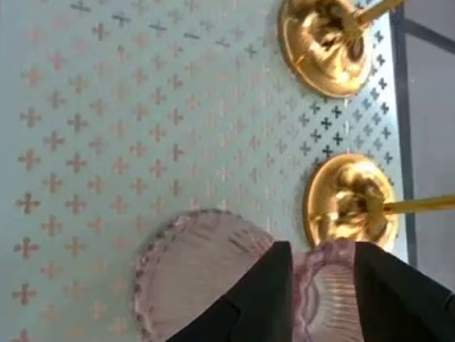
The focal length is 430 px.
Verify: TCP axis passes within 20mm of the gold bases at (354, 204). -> Nope
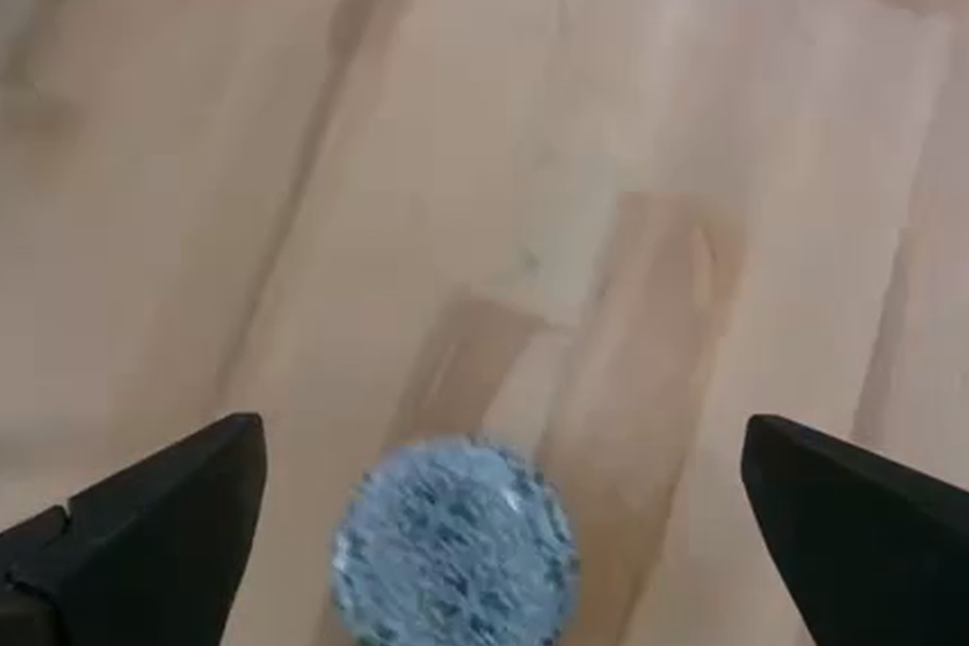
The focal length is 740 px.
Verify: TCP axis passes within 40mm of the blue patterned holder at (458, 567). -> Nope
